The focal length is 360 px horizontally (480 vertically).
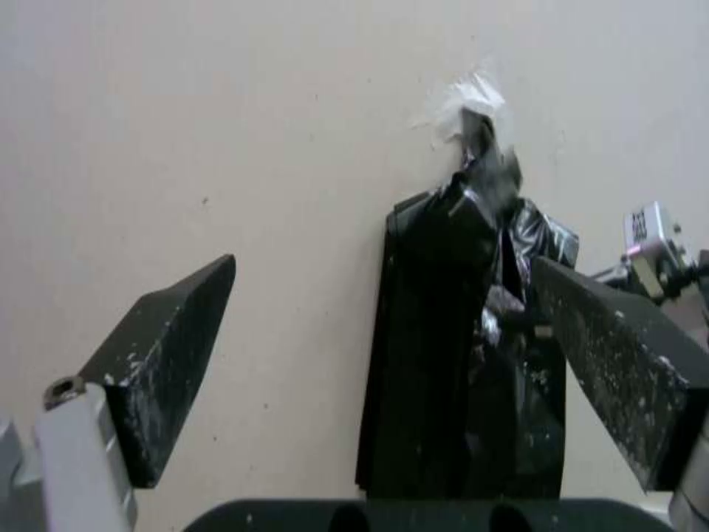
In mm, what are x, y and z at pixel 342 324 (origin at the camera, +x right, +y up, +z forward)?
(-15, -58, 490)

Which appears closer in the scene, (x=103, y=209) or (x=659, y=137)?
(x=103, y=209)

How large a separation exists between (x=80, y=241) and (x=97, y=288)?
44mm

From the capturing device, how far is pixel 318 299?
1.574ft

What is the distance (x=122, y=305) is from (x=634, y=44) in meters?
0.756

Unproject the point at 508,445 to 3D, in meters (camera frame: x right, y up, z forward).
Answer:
(0.195, -0.169, 0.451)

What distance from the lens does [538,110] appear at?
1.673 ft

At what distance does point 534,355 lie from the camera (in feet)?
1.498

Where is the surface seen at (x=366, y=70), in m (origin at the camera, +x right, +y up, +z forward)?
(0.017, 0.186, 0.457)

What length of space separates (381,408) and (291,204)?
228 mm

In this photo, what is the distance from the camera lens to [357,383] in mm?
503

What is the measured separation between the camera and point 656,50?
53.9cm

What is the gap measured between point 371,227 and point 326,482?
273mm

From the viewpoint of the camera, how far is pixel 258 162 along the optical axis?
44.5 centimetres

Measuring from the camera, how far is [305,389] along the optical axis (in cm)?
48.7

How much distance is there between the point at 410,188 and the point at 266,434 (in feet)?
1.027

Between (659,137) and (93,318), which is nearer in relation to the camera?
(93,318)

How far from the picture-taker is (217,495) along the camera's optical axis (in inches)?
18.58

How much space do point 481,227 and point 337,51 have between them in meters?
0.240

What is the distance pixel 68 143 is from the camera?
0.401 meters
